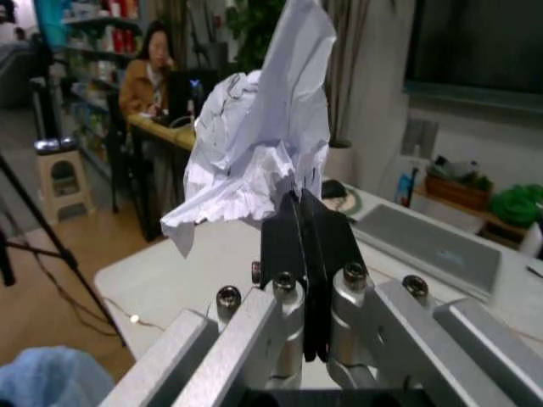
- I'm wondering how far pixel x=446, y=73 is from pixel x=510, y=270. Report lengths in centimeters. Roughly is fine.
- about 171 cm
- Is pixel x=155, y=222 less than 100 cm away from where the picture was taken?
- no
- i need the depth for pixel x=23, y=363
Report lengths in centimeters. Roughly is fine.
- about 31 cm
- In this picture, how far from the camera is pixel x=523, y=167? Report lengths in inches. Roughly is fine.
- about 71 in
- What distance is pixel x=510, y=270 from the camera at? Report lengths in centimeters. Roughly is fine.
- about 62 cm
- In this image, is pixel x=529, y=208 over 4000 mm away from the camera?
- no
